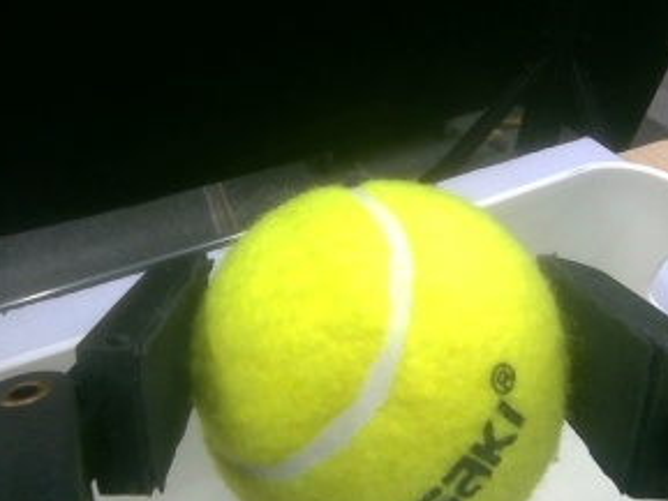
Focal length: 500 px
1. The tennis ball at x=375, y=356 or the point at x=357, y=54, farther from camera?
The point at x=357, y=54.
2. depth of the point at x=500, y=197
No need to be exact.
Roughly 16 centimeters.
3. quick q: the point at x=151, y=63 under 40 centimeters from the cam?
Nope.
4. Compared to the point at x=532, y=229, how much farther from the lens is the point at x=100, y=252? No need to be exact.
Roughly 114 centimeters.
